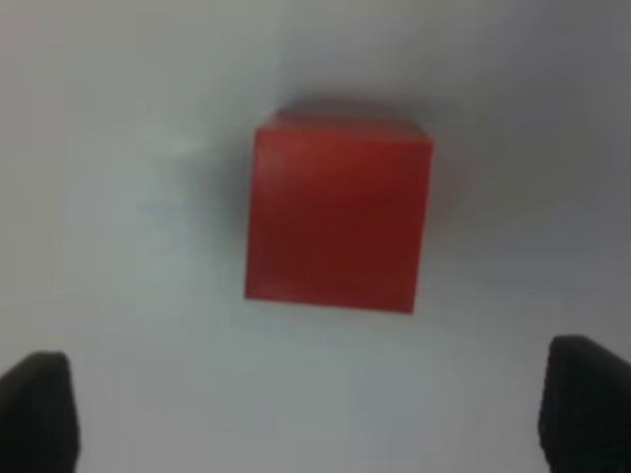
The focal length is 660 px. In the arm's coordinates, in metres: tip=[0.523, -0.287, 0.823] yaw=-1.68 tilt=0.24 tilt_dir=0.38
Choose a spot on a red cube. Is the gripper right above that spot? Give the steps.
Red cube: at (334, 220)
Going straight down, the gripper lands at: (312, 314)
Error right in the image ≈ 0.005 m
Error up in the image ≈ 0.022 m
Image right, in the arm's axes = (cos(yaw), sin(yaw)) = (cos(-1.68), sin(-1.68)) = (-0.109, -0.994)
Image up, in the arm's axes = (-sin(yaw), cos(yaw)) = (0.994, -0.109)
Move = error right × image right + error up × image up = 0.005 × (-0.109, -0.994) + 0.022 × (0.994, -0.109) = (0.021, -0.007) m
New position = tip + move = (0.523, -0.287) + (0.021, -0.007) = (0.544, -0.294) m
Distance to move = √(0.021² + (-0.007)²) = 0.022 m
Lined up (within 0.02 m)? 0.022 ≥ 0.02, so no
